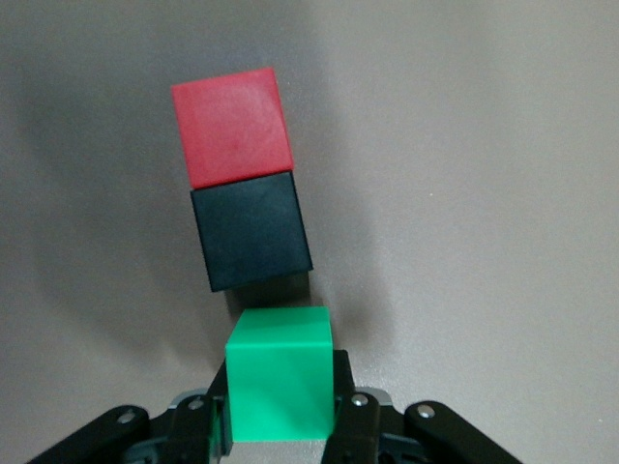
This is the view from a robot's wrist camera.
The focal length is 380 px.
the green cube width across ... 0.035 metres
